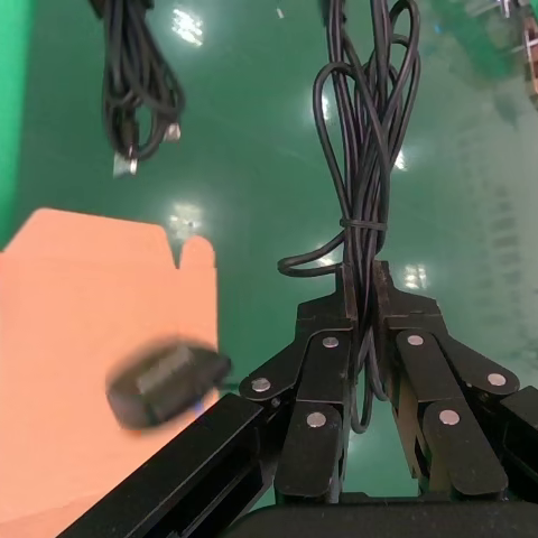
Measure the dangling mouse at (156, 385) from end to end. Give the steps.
Physical span ≈ 14.3 cm
Edge pixels: (113, 412), (216, 350)
Span in the image = √((216 - 113)² + (412 - 350)²) = 120 px
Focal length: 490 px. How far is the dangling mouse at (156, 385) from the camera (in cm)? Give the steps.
Depth = focal length × physical span / span in the image = 490 × 14.3 / 120 = 58.4 cm
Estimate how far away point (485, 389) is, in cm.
9.7
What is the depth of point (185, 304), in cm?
59.5
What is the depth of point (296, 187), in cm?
90.2
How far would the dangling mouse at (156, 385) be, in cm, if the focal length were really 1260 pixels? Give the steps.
Depth = focal length × physical span / span in the image = 1260 × 14.3 / 120 = 150.2 cm
